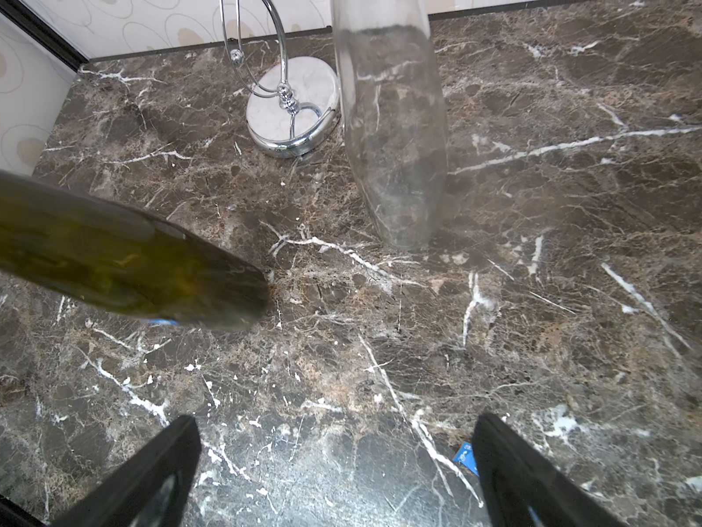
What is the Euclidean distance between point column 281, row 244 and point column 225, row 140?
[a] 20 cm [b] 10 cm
a
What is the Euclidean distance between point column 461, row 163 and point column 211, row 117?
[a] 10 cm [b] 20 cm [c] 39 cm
c
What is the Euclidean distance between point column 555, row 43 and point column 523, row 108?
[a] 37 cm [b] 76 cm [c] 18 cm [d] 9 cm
d
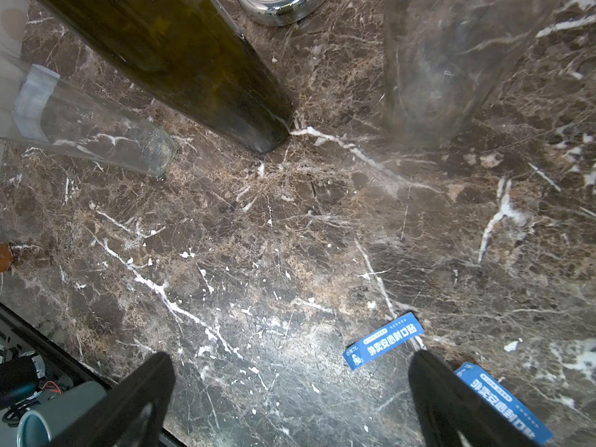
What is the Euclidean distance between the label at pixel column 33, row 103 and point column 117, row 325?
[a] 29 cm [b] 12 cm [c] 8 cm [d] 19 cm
a
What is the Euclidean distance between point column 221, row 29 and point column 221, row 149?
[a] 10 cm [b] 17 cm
b
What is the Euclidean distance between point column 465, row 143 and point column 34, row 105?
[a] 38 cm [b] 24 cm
a
